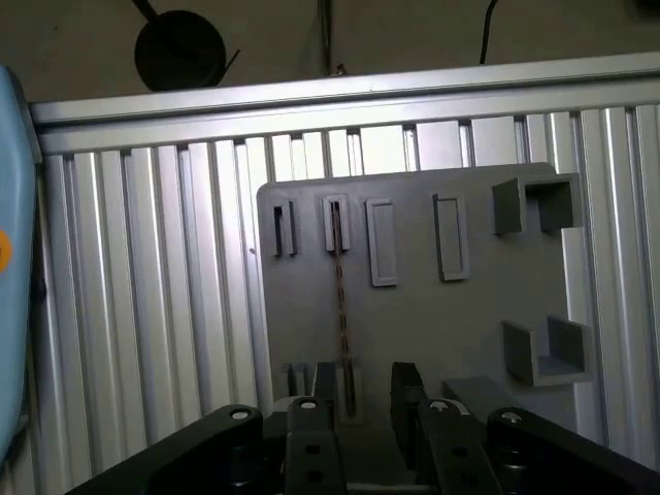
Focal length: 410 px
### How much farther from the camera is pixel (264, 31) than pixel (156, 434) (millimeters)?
About 816 mm

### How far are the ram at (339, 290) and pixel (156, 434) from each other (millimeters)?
About 164 mm

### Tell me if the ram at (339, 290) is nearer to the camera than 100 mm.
No

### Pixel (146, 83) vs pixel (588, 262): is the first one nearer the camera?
No

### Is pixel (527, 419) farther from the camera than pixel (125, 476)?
Yes

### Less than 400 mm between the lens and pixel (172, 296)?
Yes

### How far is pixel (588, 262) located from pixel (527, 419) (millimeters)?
About 224 mm

